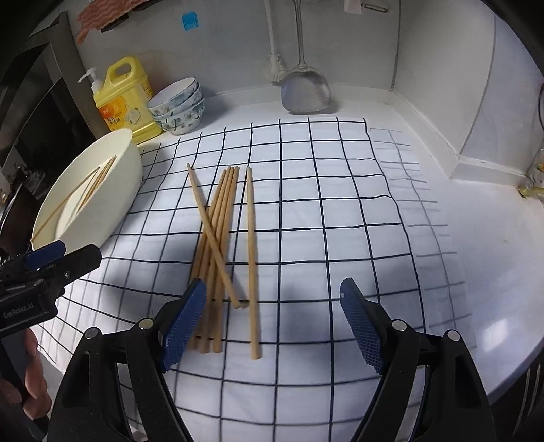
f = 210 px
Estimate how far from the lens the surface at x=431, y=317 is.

15.1 centimetres

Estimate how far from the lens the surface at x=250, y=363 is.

15.6 centimetres

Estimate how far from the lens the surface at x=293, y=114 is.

37.0 centimetres

